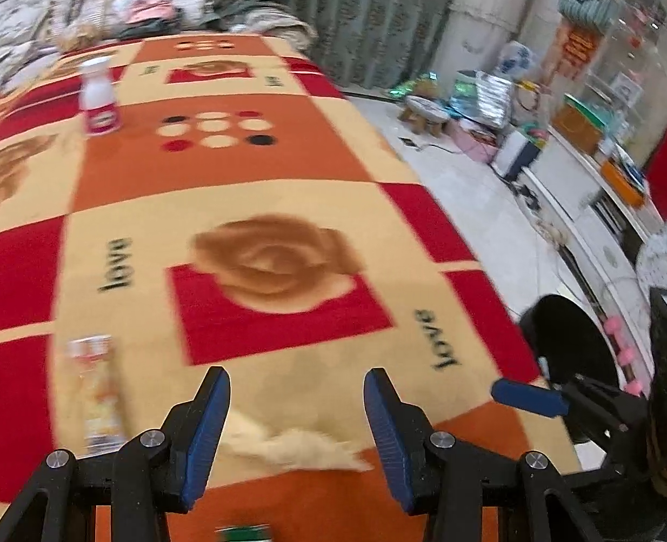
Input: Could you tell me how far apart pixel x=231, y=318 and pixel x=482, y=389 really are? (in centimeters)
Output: about 20.9 centimeters
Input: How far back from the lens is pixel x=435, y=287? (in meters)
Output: about 0.301 meters
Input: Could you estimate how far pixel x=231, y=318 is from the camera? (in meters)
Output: about 0.228 meters
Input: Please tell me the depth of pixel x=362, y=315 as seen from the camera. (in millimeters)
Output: about 260 millimeters
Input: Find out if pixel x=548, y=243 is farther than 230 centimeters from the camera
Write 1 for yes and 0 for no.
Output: 0
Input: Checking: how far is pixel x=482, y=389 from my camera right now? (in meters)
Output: about 0.245 meters
